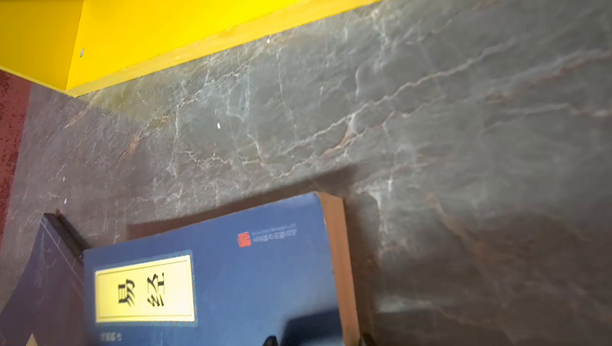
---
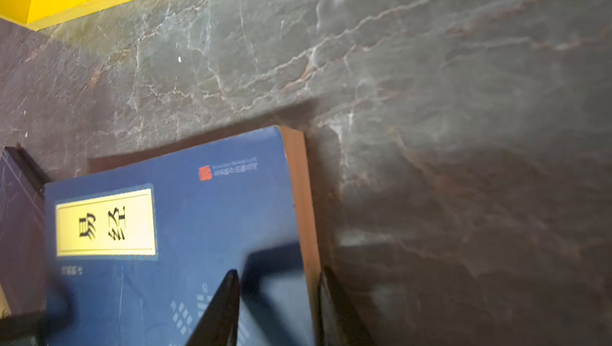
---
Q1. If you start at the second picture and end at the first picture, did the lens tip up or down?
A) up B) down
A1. A

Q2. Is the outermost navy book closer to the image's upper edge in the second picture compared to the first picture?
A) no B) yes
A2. B

